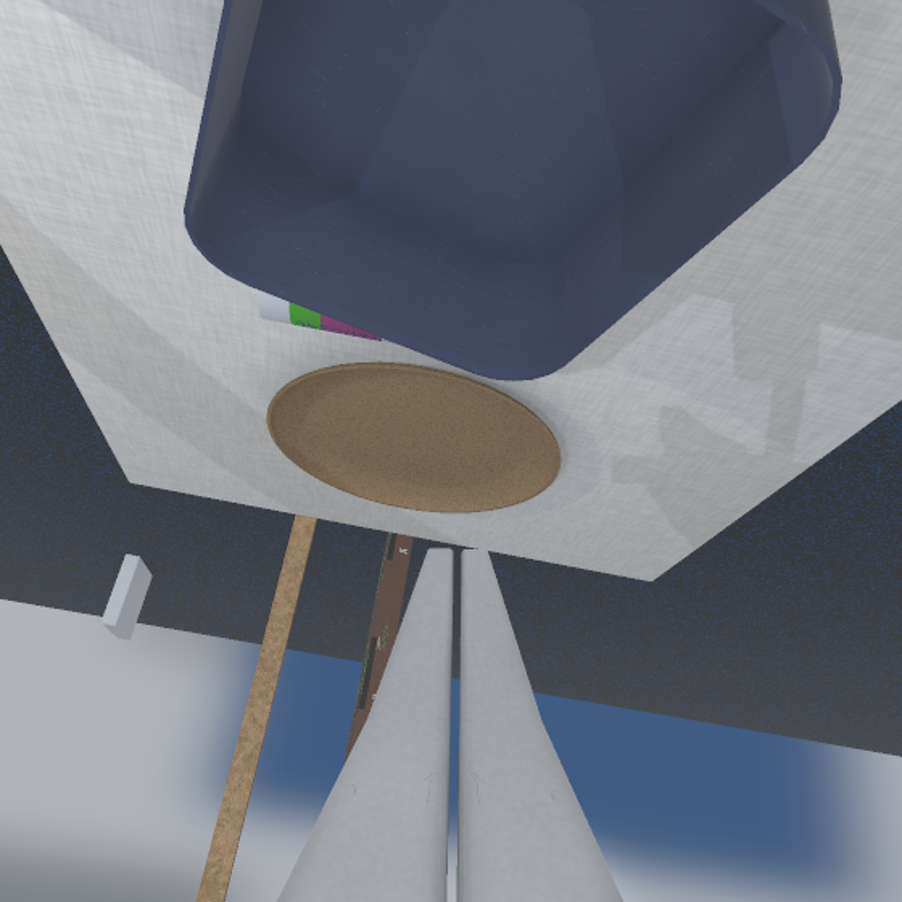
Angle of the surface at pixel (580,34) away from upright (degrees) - 90 degrees
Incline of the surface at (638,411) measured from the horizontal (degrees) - 0 degrees
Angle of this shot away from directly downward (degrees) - 62 degrees
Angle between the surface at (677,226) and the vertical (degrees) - 0 degrees
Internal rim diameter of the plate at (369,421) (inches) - 8.1 inches
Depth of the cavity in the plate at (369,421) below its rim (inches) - 0.4 inches
